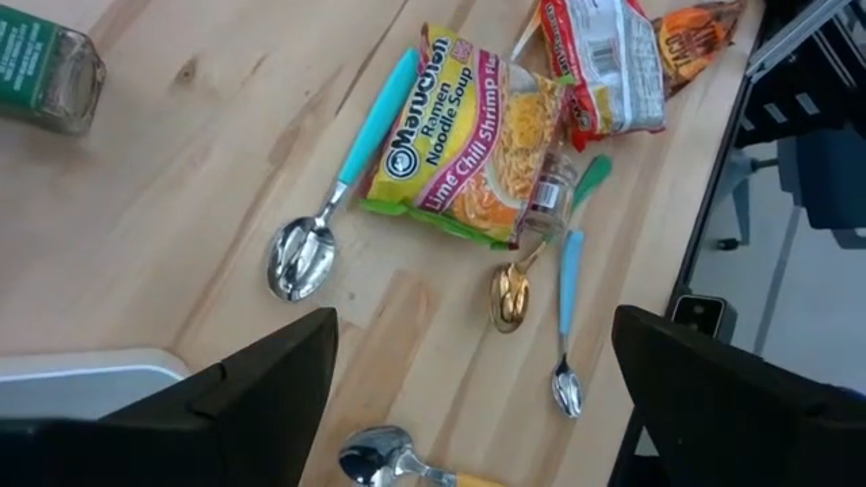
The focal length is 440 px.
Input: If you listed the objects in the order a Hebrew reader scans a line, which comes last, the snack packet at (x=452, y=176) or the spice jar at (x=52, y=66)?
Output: the spice jar
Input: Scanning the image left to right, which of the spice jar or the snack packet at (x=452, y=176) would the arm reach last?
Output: the snack packet
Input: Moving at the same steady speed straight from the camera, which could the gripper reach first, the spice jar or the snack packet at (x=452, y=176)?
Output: the spice jar
